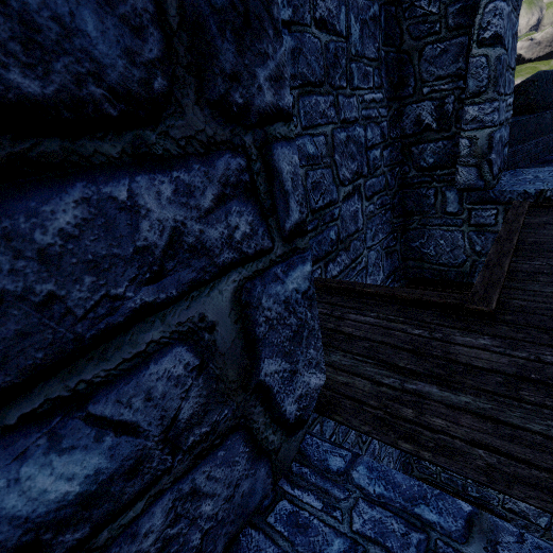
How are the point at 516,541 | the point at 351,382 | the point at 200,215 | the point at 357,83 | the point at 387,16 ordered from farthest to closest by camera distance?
the point at 387,16 > the point at 357,83 > the point at 351,382 > the point at 516,541 > the point at 200,215

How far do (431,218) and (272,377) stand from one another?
6.41 metres

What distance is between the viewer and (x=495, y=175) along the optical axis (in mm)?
5936

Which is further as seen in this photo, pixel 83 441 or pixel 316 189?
pixel 316 189

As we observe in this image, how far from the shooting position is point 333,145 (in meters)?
4.72

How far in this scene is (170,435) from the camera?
1005mm

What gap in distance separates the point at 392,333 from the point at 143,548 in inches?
74.9

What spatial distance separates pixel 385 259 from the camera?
6771mm

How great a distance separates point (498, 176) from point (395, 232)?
2.01m

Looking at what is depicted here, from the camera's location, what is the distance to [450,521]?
1.30 m

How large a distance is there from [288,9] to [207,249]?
3.87m

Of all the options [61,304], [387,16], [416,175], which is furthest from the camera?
[416,175]

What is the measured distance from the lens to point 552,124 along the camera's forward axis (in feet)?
27.6

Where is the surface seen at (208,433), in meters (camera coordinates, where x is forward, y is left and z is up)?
(1.13, 0.23, -0.52)

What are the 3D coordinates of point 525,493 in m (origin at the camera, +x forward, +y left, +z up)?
(1.34, -0.94, -0.82)

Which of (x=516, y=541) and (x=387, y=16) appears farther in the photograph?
(x=387, y=16)

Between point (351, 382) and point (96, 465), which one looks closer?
point (96, 465)

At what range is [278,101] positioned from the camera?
4.02 feet

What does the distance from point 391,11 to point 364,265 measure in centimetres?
426

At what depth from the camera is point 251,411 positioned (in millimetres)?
1296

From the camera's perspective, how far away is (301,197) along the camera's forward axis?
4.75 ft

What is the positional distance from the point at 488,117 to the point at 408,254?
110 inches

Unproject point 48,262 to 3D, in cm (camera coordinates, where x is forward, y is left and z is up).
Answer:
(70, 48, 3)
